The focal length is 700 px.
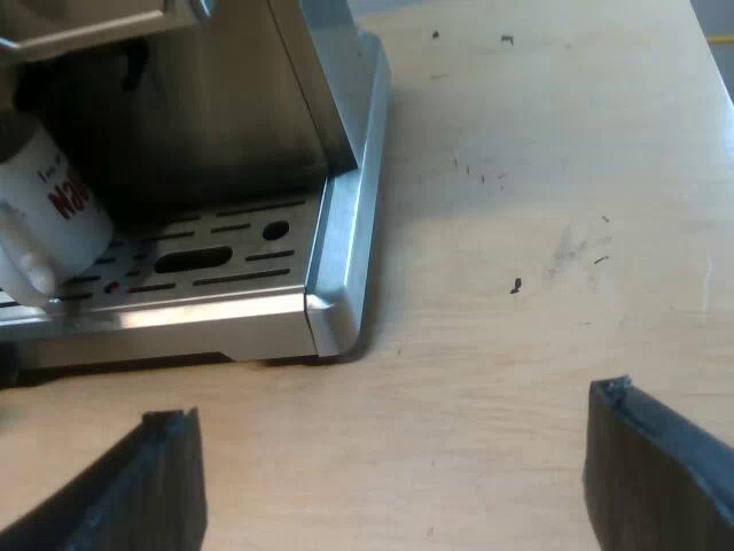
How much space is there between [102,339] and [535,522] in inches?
11.43

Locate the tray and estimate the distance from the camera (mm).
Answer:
[229, 257], 472 mm

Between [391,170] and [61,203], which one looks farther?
[391,170]

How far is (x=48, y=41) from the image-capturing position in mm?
318

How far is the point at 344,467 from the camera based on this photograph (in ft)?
1.318

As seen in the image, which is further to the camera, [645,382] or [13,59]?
[645,382]

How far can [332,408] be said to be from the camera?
43.1cm

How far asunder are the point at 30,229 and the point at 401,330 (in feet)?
0.796

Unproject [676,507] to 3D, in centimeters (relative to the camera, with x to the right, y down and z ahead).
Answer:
(3.5, 2.6, 8.3)

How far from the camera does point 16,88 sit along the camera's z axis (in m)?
0.410

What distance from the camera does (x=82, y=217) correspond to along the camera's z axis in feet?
1.566

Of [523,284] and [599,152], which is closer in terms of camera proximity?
[523,284]

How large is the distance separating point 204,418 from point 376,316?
0.129 metres

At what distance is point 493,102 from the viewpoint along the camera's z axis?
23.39 inches

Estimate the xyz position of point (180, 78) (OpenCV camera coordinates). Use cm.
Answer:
(-12.4, -13.3, 44.6)

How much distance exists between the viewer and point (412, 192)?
546 millimetres

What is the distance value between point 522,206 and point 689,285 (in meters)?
0.129

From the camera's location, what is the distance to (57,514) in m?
0.080
